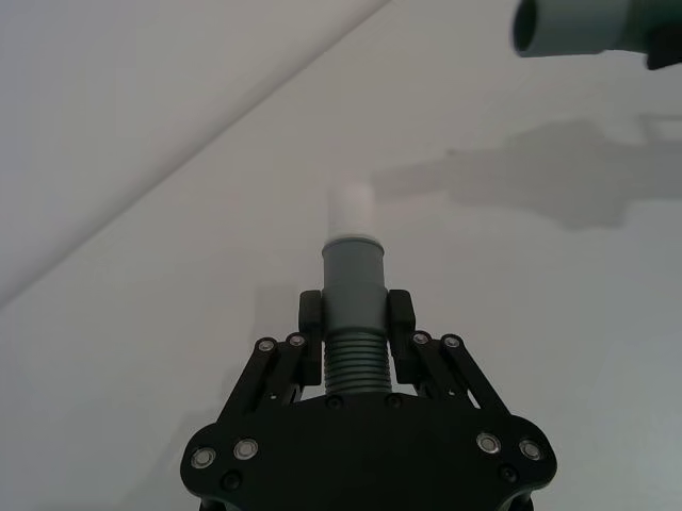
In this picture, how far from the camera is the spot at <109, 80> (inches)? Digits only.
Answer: 10.9
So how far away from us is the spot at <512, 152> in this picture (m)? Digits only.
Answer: 0.300
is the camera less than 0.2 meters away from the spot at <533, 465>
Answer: Yes.
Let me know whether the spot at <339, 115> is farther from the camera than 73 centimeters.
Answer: No.
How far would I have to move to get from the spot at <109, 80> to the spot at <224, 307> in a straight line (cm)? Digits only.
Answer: 17.0
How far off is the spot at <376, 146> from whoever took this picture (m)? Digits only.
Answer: 0.322
